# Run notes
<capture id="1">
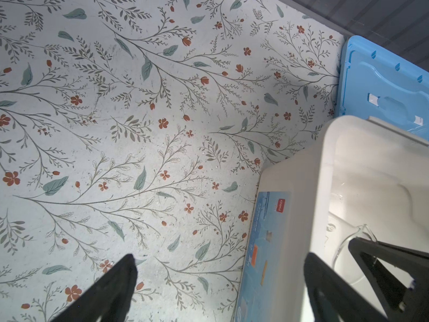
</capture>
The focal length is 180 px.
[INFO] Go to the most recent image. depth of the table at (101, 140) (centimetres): 27.7
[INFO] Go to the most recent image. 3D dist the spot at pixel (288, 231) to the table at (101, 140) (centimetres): 28.0
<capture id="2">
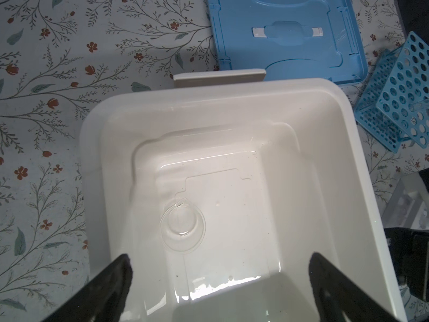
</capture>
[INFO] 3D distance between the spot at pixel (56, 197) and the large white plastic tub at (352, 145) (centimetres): 38.4
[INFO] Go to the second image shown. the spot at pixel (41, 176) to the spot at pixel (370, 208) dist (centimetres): 41.4
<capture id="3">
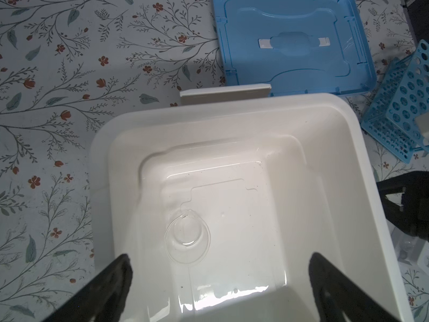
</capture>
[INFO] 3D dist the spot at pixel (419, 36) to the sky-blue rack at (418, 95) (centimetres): 30.2
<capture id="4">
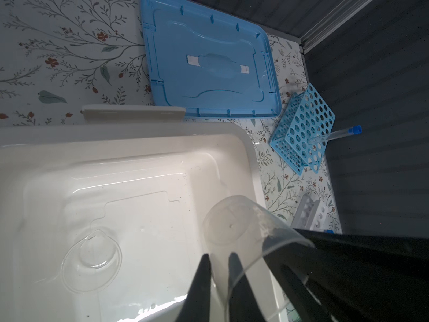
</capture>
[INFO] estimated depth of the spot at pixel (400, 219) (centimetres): 47.3
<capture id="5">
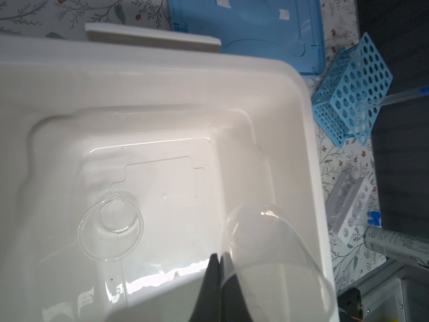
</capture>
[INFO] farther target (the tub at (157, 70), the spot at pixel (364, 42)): spot at pixel (364, 42)
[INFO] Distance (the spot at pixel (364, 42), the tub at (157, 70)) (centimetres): 49.0
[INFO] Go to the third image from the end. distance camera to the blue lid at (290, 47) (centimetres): 37.6
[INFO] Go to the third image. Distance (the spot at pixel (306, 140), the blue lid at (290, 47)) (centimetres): 25.3
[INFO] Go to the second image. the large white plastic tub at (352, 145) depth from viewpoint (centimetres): 16.9
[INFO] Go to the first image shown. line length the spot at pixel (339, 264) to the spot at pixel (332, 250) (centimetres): 2.9
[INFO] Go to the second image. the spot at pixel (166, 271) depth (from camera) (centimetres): 28.3
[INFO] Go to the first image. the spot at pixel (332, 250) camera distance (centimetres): 33.4
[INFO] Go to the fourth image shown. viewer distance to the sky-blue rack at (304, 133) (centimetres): 44.4
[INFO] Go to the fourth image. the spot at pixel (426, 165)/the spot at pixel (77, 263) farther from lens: spot at pixel (426, 165)
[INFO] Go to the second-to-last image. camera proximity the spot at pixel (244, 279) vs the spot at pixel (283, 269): spot at pixel (244, 279)
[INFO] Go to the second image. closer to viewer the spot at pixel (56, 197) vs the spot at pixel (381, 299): spot at pixel (381, 299)
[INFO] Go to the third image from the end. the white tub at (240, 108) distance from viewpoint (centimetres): 15.8
